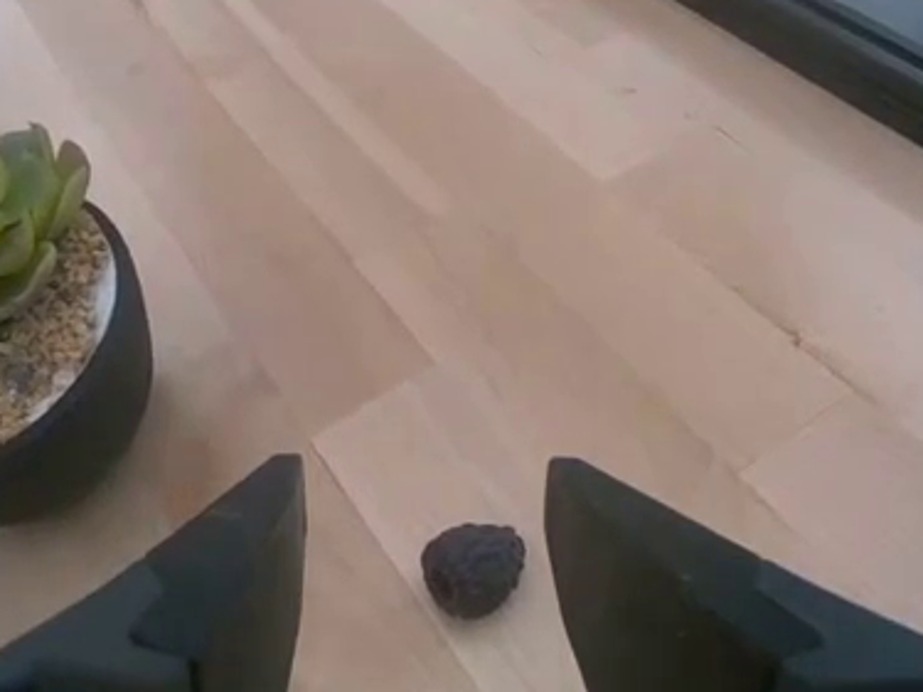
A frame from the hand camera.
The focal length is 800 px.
Q: Any idea how wide the dark berry at pixel <473, 567> is? Measure in cm. Answer in a sentence.
A: For the dark berry at pixel <473, 567>, the width is 2.6 centimeters.
